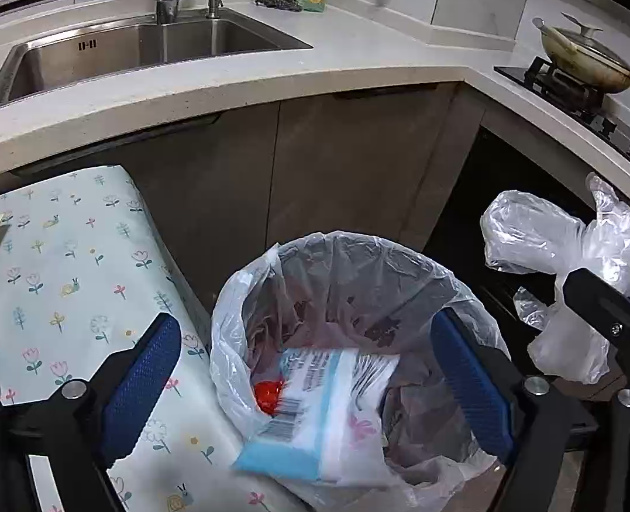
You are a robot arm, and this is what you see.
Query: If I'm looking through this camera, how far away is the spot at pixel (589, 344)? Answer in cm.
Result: 13
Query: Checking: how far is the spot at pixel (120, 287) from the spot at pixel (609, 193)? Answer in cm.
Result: 35
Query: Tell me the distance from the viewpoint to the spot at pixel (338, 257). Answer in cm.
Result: 36
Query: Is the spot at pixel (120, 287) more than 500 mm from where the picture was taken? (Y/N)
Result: N
